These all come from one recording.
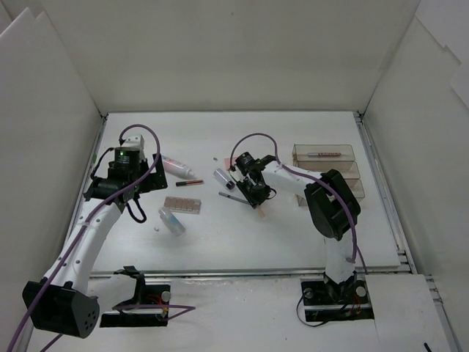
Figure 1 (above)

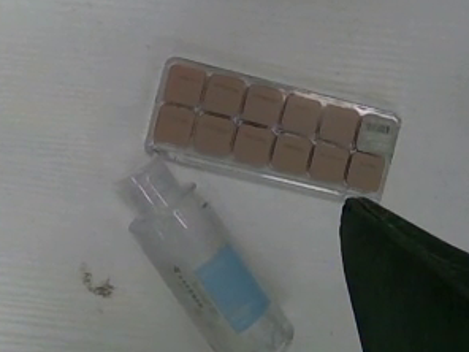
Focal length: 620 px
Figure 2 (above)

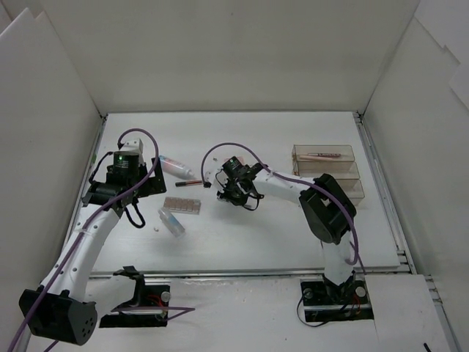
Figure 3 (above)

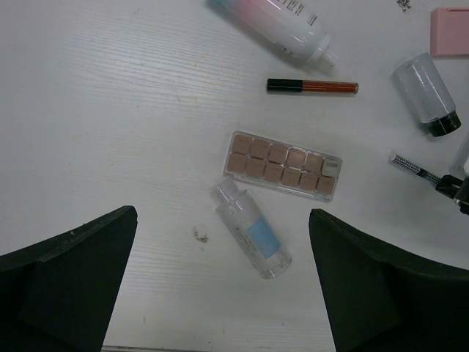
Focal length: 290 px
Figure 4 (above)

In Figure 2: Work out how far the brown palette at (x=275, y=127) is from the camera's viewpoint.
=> 32.3 centimeters
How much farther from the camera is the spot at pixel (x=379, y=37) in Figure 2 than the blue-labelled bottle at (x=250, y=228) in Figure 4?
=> 4.6 centimeters
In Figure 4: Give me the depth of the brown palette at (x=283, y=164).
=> 31.8 centimeters
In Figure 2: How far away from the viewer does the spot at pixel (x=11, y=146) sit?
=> 30.8 centimeters
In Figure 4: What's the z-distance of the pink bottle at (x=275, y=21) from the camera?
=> 27.7 centimeters
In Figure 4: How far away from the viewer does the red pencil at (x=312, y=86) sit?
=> 31.4 centimeters
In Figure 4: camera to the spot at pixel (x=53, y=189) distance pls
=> 30.9 centimeters
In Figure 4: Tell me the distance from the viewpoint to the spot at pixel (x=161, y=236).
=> 32.3 centimeters
